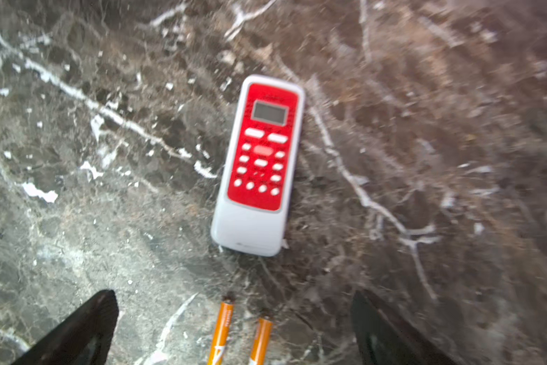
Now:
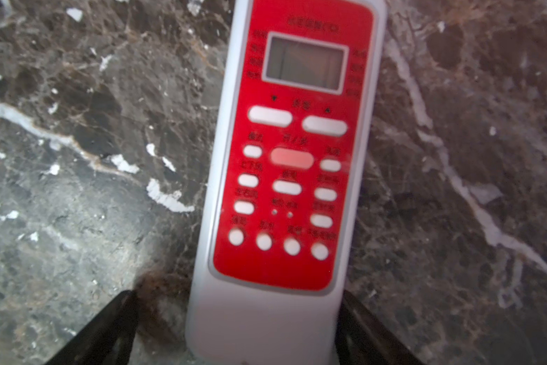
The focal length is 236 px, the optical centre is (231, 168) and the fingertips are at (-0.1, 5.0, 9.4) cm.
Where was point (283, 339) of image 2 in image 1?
[258, 233]
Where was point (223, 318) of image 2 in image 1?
[229, 222]
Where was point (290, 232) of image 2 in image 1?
[261, 182]
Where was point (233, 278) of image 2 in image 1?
[235, 202]
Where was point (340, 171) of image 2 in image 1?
[284, 157]
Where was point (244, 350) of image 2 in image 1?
[238, 238]
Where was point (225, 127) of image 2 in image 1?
[235, 136]
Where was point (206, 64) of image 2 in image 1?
[227, 111]
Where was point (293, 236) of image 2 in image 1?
[263, 184]
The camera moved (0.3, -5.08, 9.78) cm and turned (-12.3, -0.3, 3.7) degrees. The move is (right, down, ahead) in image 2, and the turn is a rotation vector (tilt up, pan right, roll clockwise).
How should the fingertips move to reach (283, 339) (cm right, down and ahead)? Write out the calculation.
Same point in image 1: (258, 233)
Lens distortion: small
Corrected for the turn = (258, 233) rotated by (12.3, 0.3, -3.7) degrees = (261, 179)
Disparity in y = 179 − 339 = -160 px
Pixels from centre = 179 − 168 = 11 px
Depth = (focal length × move down − pixels from centre × move ahead) / disparity = (236 × (-5.08) − 11 × 9.78) / (-160) = (-1198.88 − 107.58) / (-160) = -1306.46 / (-160) = 8.2 cm
Right of the camera ≈ 1.8 cm
Down from the camera ≈ 5.5 cm
From the fingertips = (right, down, depth) − fingertips = (1.8, 5.5, 8.2) − (-0.1, 5.0, 9.4) = (1.9, 0.5, -1.2) cm
Between the fingers? yes
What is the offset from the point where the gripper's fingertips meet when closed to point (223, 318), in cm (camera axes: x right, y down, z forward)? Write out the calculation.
Same point in image 1: (229, 222)
Lens distortion: small
Corrected for the turn = (229, 222) rotated by (12.3, 0.3, -3.7) degrees = (232, 170)
Disparity in y = 170 − 318 = -148 px
Pixels from centre = 170 − 168 = 2 px
Depth = (focal length × move down − pixels from centre × move ahead) / disparity = (236 × (-5.08) − 2 × 9.78) / (-148) = (-1198.88 − 19.56) / (-148) = -1218.44 / (-148) = 8.2 cm
Right of the camera ≈ -0.3 cm
Down from the camera ≈ 4.9 cm
From the fingertips = (right, down, depth) − fingertips = (-0.3, 4.9, 8.2) − (-0.1, 5.0, 9.4) = (-0.2, -0.1, -1.2) cm
Between the fingers? yes
